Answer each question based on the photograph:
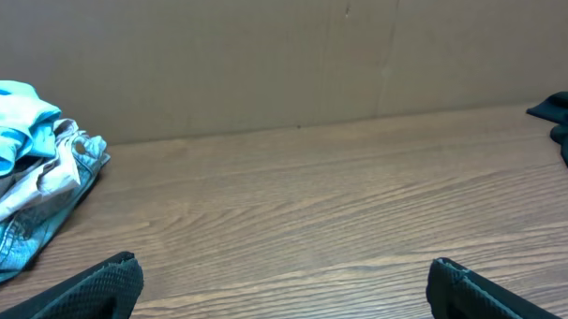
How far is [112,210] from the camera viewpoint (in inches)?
15.96

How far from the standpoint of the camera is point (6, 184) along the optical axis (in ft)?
1.00

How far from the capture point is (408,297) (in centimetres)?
28.1

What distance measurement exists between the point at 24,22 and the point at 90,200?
28.1cm

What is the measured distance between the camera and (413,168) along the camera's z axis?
484 millimetres

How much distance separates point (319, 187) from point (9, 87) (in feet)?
1.39

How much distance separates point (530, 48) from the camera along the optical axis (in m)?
0.68

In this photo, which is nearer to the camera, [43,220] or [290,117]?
[43,220]

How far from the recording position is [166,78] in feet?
1.75

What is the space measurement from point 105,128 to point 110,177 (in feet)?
0.42

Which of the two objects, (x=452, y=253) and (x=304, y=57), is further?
(x=304, y=57)

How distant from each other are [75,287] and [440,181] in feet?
1.55

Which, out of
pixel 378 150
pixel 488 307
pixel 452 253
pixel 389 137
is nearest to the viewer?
pixel 488 307

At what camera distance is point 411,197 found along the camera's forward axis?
416 millimetres

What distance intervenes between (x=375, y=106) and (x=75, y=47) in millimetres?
562

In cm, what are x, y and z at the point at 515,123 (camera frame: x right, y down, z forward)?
(49.5, -7.8, 64.2)

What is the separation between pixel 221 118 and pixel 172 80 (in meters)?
0.11

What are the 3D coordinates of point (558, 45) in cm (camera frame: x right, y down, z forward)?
(62.7, -26.2, 69.0)

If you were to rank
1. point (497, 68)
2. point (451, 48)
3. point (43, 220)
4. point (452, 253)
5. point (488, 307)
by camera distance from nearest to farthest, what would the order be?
1. point (488, 307)
2. point (452, 253)
3. point (43, 220)
4. point (451, 48)
5. point (497, 68)

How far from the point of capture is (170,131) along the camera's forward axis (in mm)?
592

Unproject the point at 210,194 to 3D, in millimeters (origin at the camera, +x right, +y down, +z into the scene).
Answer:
(-105, 50, 436)

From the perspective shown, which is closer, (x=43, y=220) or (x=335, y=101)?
(x=43, y=220)

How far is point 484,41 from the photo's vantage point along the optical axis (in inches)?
25.12
